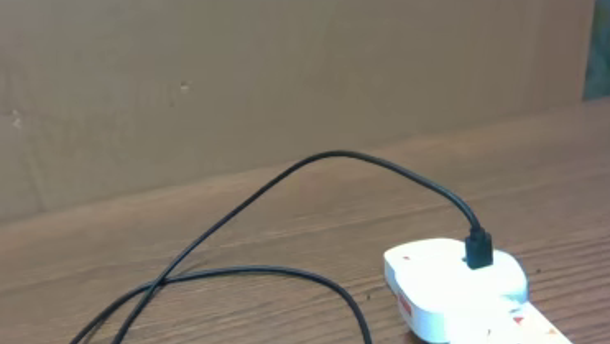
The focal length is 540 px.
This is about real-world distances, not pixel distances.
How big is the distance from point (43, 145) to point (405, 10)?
431 millimetres

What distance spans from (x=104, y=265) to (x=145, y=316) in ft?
0.331

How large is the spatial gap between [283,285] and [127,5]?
335 mm

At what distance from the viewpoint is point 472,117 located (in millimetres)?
679

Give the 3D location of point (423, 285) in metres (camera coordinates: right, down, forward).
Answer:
(0.067, 0.066, 0.319)

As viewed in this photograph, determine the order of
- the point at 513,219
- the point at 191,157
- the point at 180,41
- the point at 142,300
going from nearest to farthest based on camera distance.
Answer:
the point at 142,300
the point at 513,219
the point at 180,41
the point at 191,157

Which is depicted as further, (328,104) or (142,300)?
(328,104)

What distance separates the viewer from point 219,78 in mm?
592

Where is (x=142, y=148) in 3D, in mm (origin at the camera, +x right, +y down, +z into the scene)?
(-189, -27, 602)

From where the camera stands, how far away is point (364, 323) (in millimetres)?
371

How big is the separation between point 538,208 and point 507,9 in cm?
26.0

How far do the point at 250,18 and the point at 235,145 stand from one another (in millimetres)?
144

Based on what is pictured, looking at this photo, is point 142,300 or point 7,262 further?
point 7,262

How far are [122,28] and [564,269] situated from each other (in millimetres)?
459

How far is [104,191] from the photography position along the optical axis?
2.001ft

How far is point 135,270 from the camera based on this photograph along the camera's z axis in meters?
0.461

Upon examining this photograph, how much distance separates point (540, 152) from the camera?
58.1 cm

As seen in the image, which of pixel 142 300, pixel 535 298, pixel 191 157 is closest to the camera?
pixel 535 298

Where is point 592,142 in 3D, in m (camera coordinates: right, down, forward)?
(0.290, -0.029, 0.590)

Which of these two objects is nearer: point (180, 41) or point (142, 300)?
point (142, 300)

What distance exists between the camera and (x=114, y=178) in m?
0.608

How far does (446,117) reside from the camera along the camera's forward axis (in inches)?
26.45

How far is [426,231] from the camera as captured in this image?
47.0 centimetres
